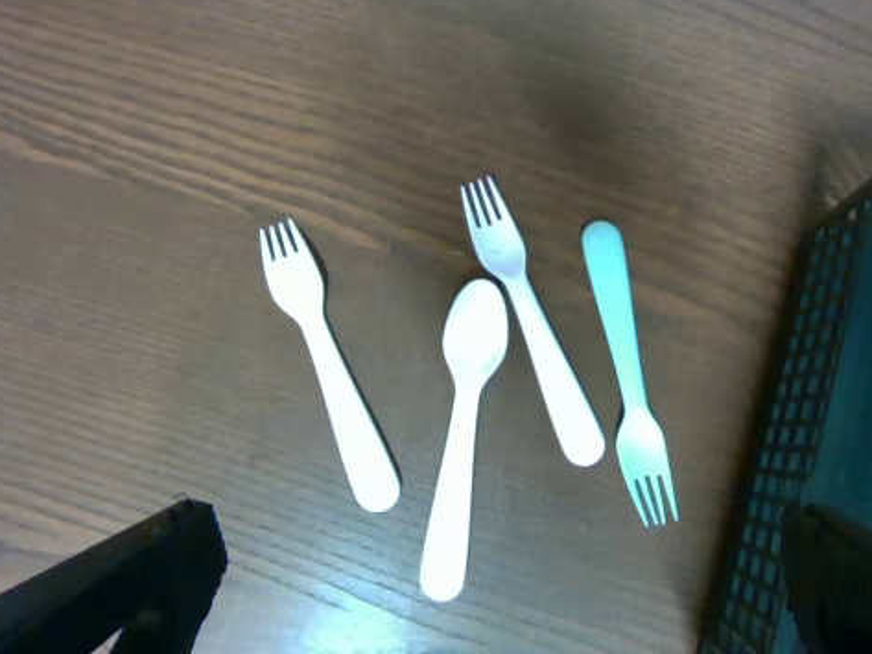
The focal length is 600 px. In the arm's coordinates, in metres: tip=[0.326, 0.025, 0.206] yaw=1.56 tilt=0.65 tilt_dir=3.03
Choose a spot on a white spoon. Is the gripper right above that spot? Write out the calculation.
White spoon: pixel (476, 323)
Spot straight below the gripper: (456, 468)
Error right in the picture: about 0.008 m
Error up in the picture: about 0.074 m
Picture right, in the arm's axes = (cos(yaw), sin(yaw)) = (cos(1.56), sin(1.56)) = (0.011, 1.000)
Picture up, in the arm's axes = (-sin(yaw), cos(yaw)) = (-1.000, 0.011)
Move = error right * picture right + error up * picture up = 0.008 * (0.011, 1.000) + 0.074 * (-1.000, 0.011) = (-0.074, 0.009) m
Target = tip + move = (0.326, 0.025) + (-0.074, 0.009) = (0.252, 0.034) m
Distance to move = sqrt((-0.074)^2 + 0.009^2) = 0.075 m
Lined up (within 0.02 m)? 0.075 >= 0.02, so no
